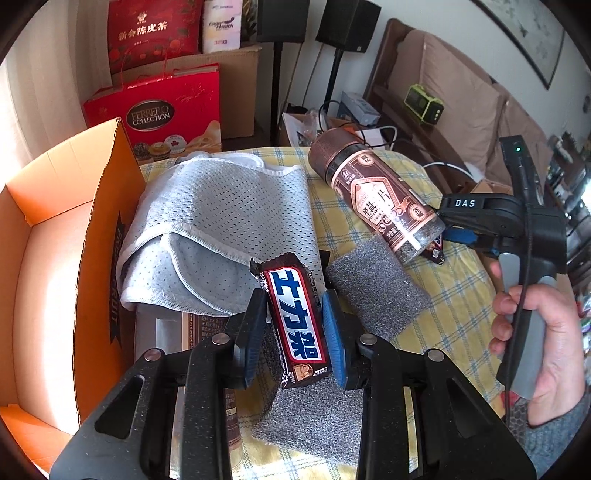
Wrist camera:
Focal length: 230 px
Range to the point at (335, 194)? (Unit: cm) ~25.9 cm
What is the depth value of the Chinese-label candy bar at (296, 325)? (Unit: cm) ~10.9 cm
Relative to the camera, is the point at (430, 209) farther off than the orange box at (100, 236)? yes
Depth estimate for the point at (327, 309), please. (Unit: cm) ~10.2 cm
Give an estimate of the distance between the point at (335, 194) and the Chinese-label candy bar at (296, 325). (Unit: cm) ~18.4 cm
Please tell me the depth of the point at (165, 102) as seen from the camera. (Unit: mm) ~354 mm
